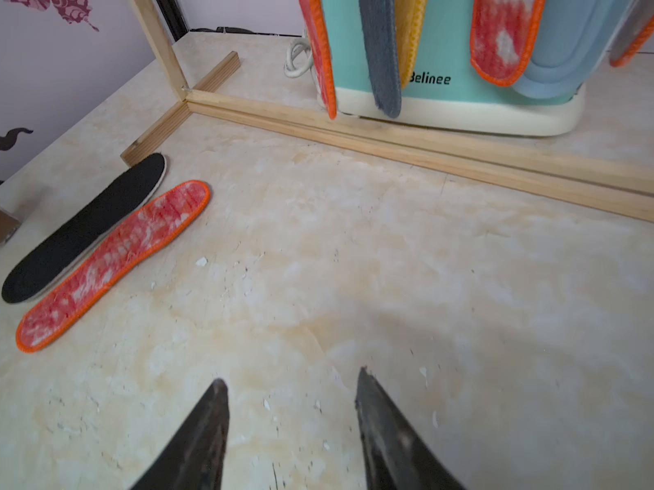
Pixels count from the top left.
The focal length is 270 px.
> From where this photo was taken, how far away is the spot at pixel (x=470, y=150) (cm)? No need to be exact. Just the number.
27
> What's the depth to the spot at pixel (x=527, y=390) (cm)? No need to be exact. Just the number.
21
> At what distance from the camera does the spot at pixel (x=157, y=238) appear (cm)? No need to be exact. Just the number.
29
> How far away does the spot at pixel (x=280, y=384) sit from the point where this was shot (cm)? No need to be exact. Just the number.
22
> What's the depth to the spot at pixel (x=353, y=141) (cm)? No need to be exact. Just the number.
32
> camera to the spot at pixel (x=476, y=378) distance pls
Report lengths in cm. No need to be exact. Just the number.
21
